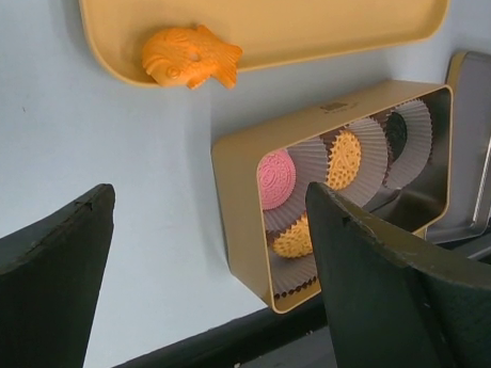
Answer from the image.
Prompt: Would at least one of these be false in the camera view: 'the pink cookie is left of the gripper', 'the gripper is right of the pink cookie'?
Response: yes

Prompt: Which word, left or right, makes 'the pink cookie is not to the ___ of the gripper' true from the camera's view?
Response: left

